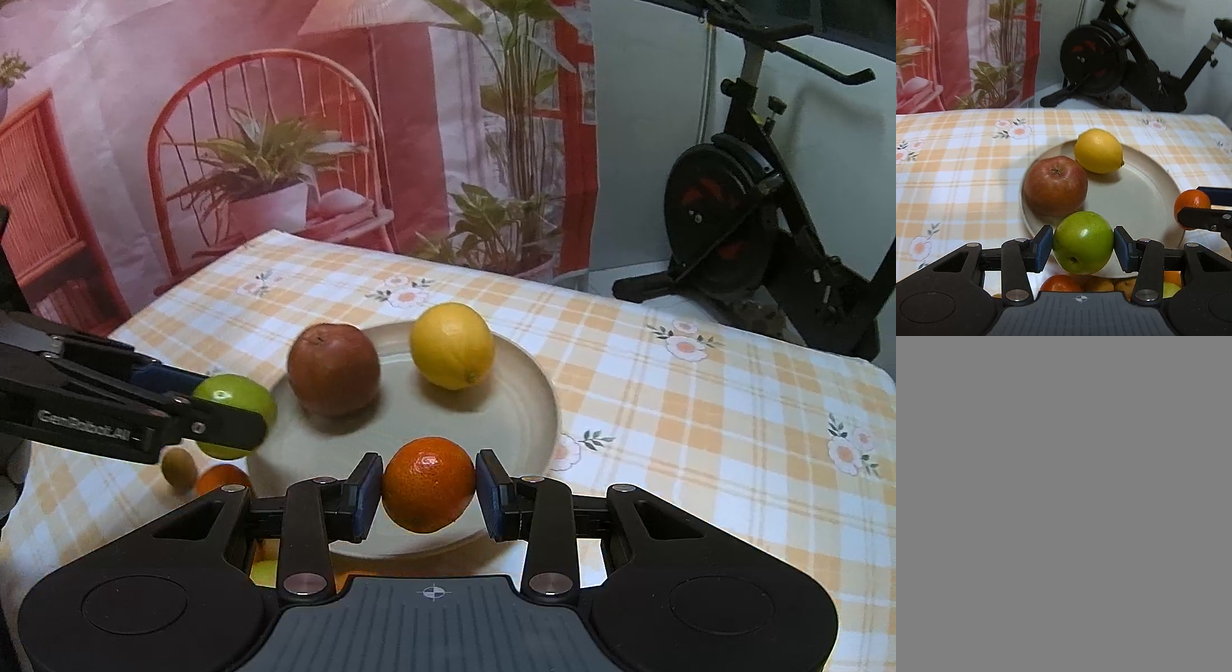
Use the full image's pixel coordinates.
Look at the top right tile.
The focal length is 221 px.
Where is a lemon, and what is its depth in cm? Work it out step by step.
Pixel: (1098, 150)
Edge pixels: (1083, 133), (1115, 171)
Span in the image = sqrt((1115 - 1083)**2 + (171 - 133)**2) = 50 px
True span ~ 6.3 cm
Depth = focal length * true span / span in the image = 221 * 6.3 / 50 = 27.8 cm
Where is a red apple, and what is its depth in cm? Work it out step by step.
Pixel: (1055, 185)
Edge pixels: (1023, 180), (1085, 198)
Span in the image = sqrt((1085 - 1023)**2 + (198 - 180)**2) = 65 px
True span ~ 6.6 cm
Depth = focal length * true span / span in the image = 221 * 6.6 / 65 = 22.4 cm
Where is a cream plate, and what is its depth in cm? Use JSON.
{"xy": [1134, 202], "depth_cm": 27.2}
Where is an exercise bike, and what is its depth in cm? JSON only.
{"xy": [1116, 58], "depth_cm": 109.6}
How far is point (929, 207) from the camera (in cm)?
22.1
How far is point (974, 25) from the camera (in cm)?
49.1
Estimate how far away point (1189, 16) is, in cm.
91.8
